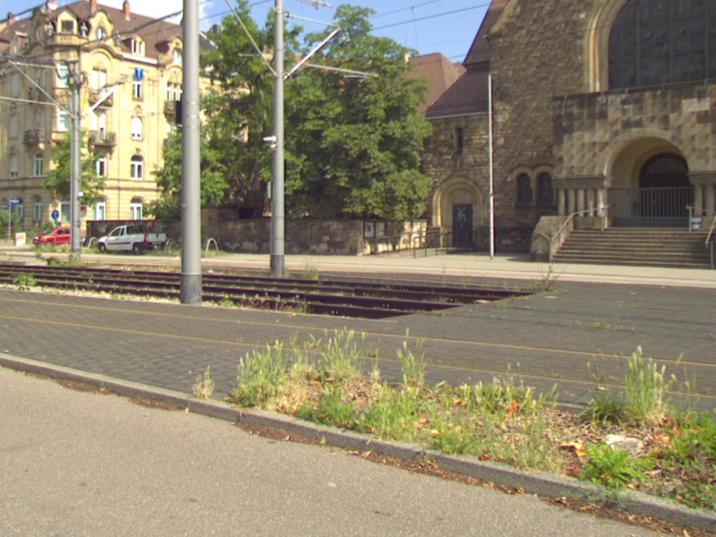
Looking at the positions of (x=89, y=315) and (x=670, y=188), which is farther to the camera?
(x=670, y=188)

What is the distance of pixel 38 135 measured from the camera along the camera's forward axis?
5963 centimetres

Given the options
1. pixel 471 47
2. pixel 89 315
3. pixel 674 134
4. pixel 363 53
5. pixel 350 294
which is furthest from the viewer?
pixel 471 47

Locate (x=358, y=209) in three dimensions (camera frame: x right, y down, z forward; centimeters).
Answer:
(-5, -266, 3495)

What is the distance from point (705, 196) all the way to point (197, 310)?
25.0 metres

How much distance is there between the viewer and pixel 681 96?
3026 centimetres

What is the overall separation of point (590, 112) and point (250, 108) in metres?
17.7

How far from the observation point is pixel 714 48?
33.5 m

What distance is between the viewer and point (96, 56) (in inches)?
2408

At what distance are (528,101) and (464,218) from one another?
663 centimetres

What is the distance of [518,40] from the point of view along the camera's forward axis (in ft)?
123

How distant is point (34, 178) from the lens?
202 feet

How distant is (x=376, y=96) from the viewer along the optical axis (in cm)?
3491

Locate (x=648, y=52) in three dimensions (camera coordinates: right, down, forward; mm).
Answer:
(12970, -9530, 34958)

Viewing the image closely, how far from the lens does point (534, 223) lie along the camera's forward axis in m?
37.5

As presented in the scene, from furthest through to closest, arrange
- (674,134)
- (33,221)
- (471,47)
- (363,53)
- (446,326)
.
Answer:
1. (33,221)
2. (471,47)
3. (363,53)
4. (674,134)
5. (446,326)

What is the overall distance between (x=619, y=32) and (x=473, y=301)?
85.6ft

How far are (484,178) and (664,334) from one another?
99.0ft

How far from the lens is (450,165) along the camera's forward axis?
3991 cm

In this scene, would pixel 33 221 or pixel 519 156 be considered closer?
pixel 519 156

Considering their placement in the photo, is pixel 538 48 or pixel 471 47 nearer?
pixel 538 48

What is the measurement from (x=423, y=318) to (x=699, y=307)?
458cm

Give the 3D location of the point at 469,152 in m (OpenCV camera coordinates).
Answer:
(5.66, -5.85, 39.26)
